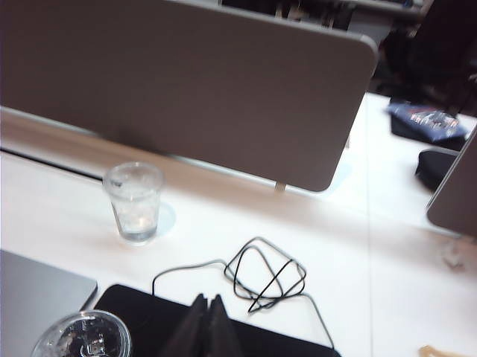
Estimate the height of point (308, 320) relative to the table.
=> 0.0cm
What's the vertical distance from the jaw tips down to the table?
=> 39.4cm
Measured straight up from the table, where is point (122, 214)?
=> 7.6cm
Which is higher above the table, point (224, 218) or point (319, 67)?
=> point (319, 67)
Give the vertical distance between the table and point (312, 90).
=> 25.0cm
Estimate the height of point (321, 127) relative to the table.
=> 18.2cm
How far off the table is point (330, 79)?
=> 27.6cm
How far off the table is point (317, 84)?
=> 26.2cm
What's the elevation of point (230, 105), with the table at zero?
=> 18.2cm
